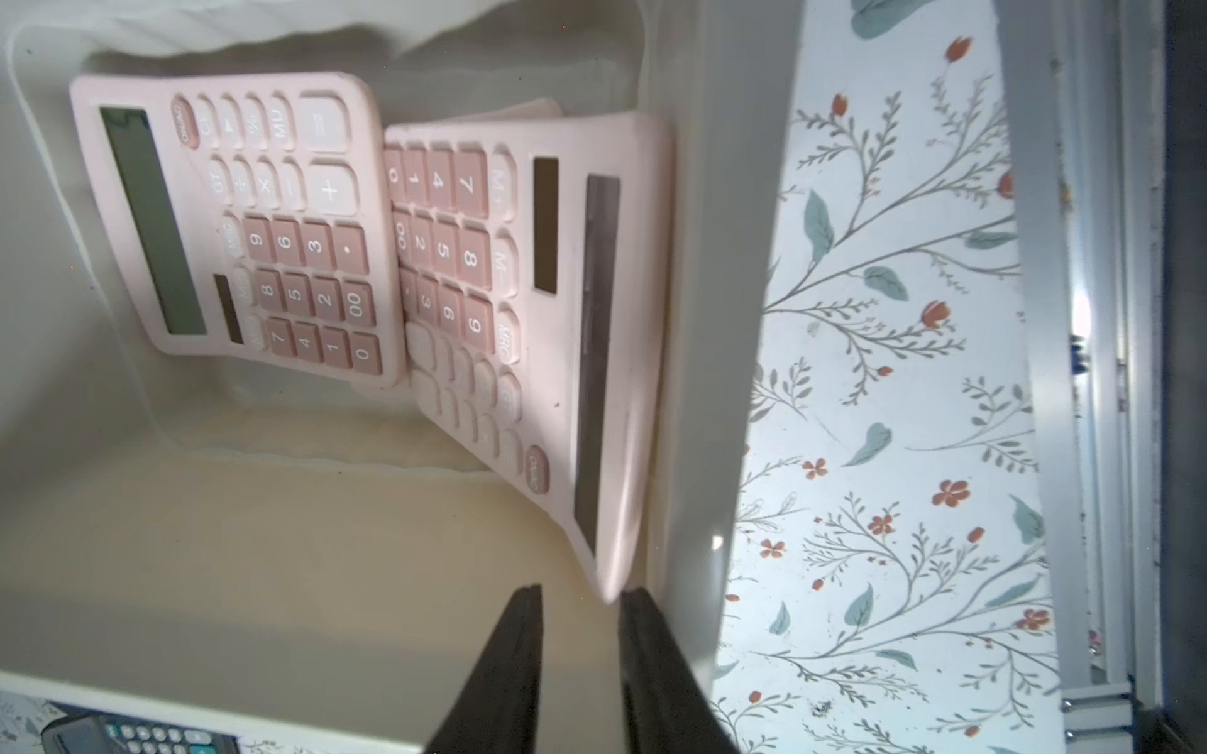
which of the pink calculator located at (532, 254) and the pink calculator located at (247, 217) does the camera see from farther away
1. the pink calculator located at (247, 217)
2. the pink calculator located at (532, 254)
1

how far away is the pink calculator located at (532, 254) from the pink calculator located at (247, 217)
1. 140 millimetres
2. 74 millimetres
1

